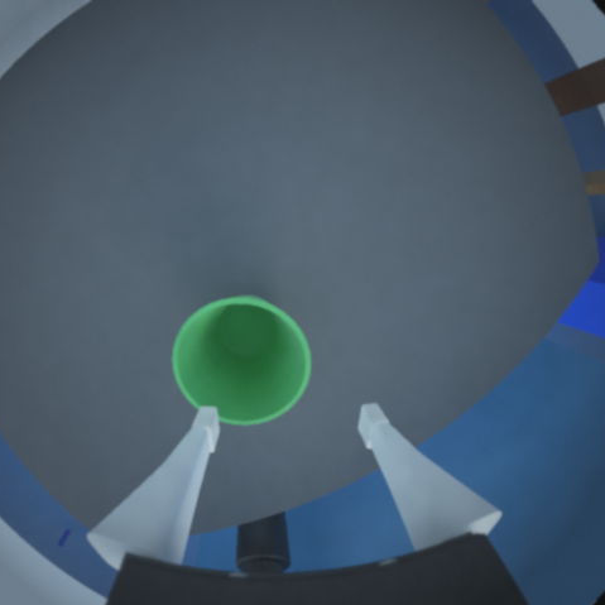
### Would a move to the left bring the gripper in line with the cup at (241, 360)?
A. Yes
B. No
A

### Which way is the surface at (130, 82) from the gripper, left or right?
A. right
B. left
B

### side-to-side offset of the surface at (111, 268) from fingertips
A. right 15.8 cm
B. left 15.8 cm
B

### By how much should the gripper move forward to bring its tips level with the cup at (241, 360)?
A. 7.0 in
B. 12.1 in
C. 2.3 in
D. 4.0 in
D

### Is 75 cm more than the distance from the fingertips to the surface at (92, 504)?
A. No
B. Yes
B

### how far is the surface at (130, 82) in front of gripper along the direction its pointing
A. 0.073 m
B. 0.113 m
B

